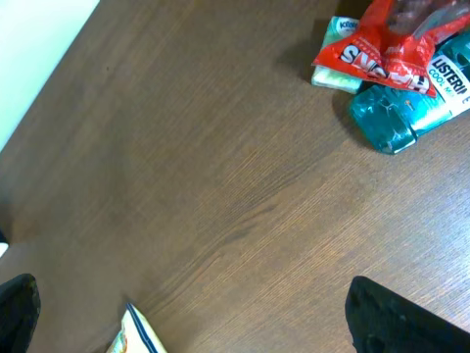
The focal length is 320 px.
How far must I push the gripper forward so the fingertips line up with the bottle at (397, 114) (cm)?
about 25.6 centimetres
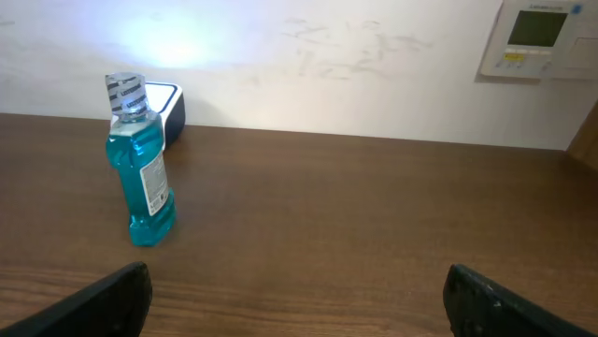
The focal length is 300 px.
How far must I push the gripper forward so the fingertips line up with the bottle (cm)?
about 18.5 centimetres
